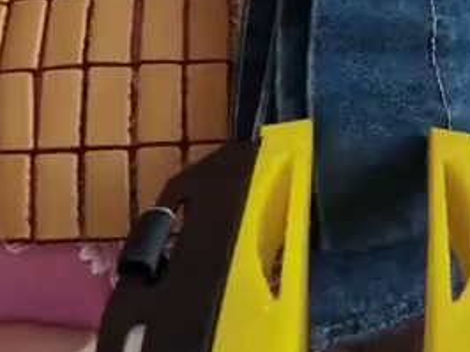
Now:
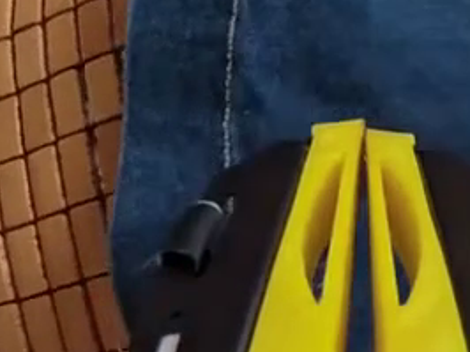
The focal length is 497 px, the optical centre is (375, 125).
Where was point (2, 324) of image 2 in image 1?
out of view
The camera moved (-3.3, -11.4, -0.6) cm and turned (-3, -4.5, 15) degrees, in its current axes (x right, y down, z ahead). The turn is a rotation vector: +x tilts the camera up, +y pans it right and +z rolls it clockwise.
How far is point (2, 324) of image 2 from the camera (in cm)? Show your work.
Match in image 1: out of view, so can't triangulate
Estimated depth: about 23.7 cm
